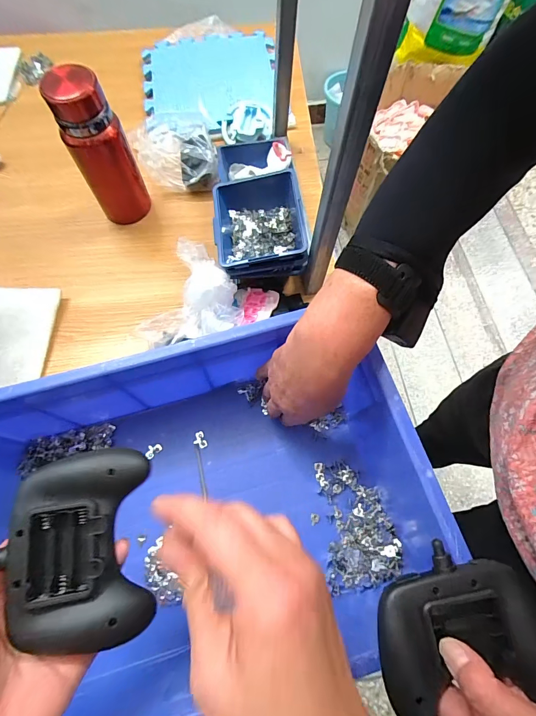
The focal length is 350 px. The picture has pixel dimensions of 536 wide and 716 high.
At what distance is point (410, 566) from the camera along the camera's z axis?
1.285 ft

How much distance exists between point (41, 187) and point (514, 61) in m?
0.729

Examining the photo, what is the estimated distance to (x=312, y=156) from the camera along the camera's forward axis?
68.8 cm

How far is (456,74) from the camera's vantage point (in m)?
1.374

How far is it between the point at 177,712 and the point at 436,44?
6.423 feet

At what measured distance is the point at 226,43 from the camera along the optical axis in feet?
2.511

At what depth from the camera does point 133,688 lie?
0.303m

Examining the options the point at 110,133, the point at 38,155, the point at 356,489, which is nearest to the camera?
the point at 356,489

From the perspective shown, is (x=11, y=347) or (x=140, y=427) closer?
(x=140, y=427)

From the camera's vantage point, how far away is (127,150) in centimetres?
54.9

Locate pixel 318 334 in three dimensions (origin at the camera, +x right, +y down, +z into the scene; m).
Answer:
(0.042, -0.020, 0.291)

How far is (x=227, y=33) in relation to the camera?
0.792m

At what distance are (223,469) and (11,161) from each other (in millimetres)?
717

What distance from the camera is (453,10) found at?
1.237 meters

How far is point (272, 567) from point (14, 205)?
768 millimetres

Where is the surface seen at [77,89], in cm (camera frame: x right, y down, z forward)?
(-24.7, -34.8, 45.1)

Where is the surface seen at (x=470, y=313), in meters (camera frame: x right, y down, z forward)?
(0.883, -0.192, 1.511)

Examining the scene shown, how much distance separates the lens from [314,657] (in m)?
0.142

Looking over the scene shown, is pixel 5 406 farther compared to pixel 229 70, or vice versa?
pixel 229 70

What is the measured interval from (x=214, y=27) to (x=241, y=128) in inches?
13.66

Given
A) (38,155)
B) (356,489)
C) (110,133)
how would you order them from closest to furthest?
(356,489) < (110,133) < (38,155)

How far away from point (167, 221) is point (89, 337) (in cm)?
24.9

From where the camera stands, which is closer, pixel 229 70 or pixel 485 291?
pixel 229 70
